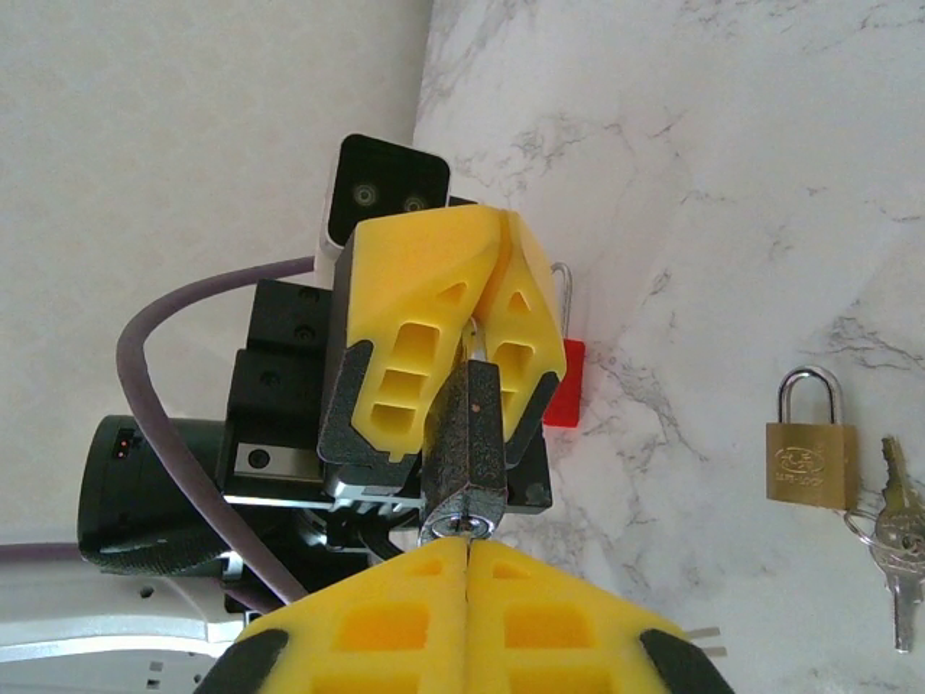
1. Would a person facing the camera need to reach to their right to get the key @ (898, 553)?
no
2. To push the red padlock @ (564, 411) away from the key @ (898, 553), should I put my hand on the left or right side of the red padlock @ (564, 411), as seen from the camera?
right
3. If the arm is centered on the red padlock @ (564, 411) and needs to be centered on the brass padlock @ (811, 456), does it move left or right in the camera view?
right
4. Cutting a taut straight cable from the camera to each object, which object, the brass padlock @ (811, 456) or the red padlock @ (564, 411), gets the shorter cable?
the brass padlock
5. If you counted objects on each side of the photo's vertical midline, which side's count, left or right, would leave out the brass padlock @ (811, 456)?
left
